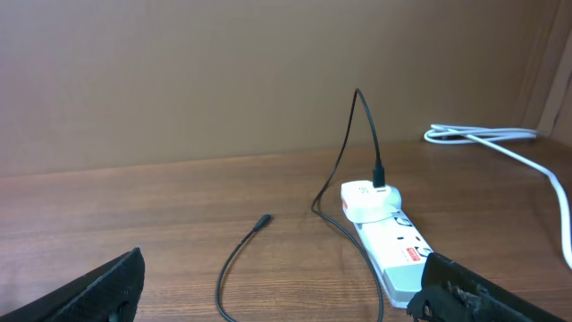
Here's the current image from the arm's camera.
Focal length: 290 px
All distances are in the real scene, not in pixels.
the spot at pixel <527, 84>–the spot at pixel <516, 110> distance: 54 millimetres
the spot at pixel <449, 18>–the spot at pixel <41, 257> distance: 754 millimetres
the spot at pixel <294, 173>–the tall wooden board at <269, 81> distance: 187 millimetres
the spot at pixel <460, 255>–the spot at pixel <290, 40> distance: 434 millimetres
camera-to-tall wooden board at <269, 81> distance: 569 millimetres
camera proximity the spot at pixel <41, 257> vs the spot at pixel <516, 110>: the spot at pixel <41, 257>
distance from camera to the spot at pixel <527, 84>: 580 millimetres
